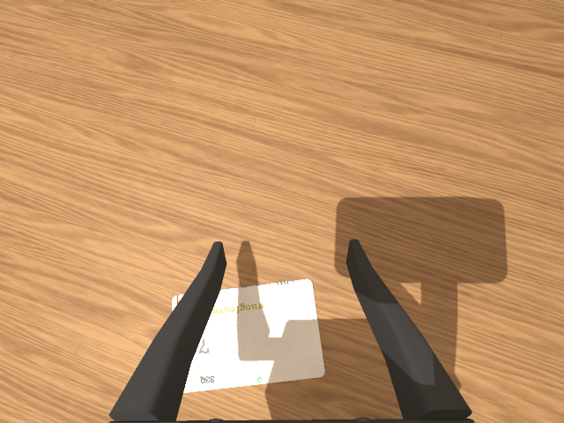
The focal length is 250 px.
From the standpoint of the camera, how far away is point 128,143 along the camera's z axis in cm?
17.7

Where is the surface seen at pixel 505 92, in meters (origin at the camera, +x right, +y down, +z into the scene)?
(0.150, -0.080, 0.170)

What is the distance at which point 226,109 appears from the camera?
0.178m

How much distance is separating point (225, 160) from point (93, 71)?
0.410 feet

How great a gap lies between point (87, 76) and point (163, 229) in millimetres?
133

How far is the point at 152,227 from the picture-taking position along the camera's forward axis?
0.165m

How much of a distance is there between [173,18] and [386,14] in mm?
160

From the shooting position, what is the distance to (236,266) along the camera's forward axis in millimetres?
157

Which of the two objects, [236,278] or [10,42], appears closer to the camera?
[236,278]

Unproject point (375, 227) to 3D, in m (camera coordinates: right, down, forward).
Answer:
(0.058, 0.010, 0.158)

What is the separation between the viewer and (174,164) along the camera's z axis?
0.172 meters

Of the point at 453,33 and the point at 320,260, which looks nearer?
the point at 320,260

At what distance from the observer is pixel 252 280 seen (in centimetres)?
15.5

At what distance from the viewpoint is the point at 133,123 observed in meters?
0.179

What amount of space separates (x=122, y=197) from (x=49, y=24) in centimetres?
16.0

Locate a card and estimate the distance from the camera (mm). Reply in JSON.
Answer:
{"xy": [258, 337], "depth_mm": 148}

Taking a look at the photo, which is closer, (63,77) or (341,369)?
(341,369)

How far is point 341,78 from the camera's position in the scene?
178 mm
